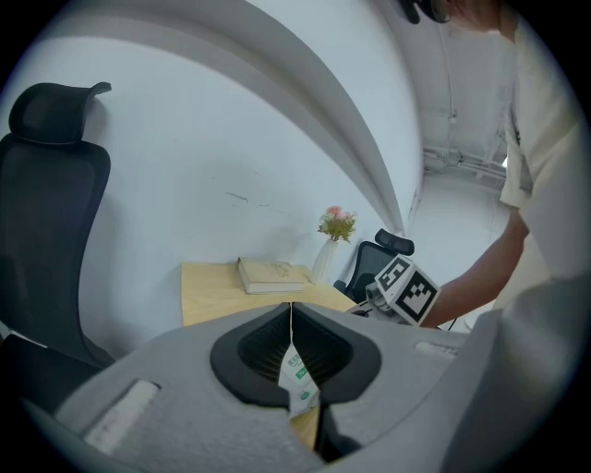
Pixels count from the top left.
Which is the more faraway one, the point at 334,321 or the point at 409,263?
the point at 409,263
Could you tell me how far apart the point at 409,263 and the point at 307,236 really are?
about 0.587 m
Say the depth of the point at 358,263.
about 1.190 m
Identify whichever of the point at 307,236 and the point at 395,308 lies farther from the camera.
the point at 307,236
When you look at this photo, can you tell me which of the two, the point at 268,215 or the point at 191,281, is positioned farther away from the camera that took it?
the point at 268,215
How far does the point at 358,263 sit from the point at 268,215?
about 1.004 m
